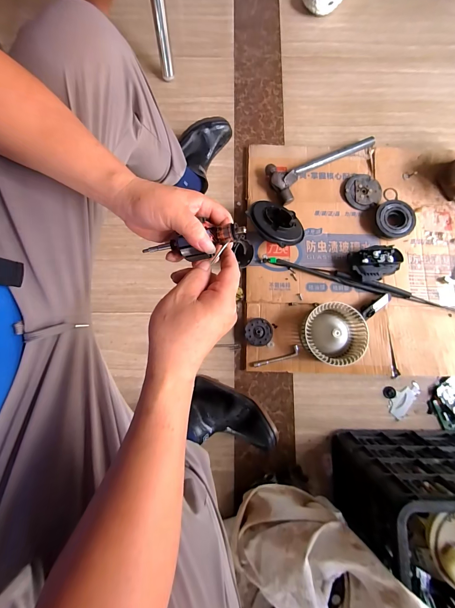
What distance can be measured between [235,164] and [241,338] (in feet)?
1.648

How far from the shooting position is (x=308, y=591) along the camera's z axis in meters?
0.488

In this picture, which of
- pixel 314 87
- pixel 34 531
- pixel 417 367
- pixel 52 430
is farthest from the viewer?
pixel 314 87

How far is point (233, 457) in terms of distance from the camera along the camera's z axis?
735mm

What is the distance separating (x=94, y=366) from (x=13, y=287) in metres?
0.142

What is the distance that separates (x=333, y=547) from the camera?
494mm

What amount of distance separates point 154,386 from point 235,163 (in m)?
0.720

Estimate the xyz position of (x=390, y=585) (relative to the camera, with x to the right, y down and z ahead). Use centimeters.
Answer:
(23.2, 38.6, 45.0)

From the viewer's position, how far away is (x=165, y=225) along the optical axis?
0.282m

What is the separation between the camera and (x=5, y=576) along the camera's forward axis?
29.5 centimetres

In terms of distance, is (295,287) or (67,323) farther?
(295,287)

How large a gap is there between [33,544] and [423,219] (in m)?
0.971

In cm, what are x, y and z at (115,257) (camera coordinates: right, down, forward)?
(-31.5, -14.1, 75.9)

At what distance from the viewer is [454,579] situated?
46.2 cm

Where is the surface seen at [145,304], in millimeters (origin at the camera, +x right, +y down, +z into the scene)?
(-220, -12, 745)

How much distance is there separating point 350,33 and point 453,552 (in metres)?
1.301

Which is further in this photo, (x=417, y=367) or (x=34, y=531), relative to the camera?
(x=417, y=367)

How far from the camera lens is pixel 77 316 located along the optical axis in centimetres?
37.9

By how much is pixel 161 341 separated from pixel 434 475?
0.577m

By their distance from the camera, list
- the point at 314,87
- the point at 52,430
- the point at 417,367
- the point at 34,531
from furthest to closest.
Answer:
the point at 314,87 > the point at 417,367 > the point at 52,430 > the point at 34,531

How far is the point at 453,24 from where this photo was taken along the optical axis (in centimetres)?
76.8

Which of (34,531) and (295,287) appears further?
(295,287)

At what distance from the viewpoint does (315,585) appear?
49.8cm
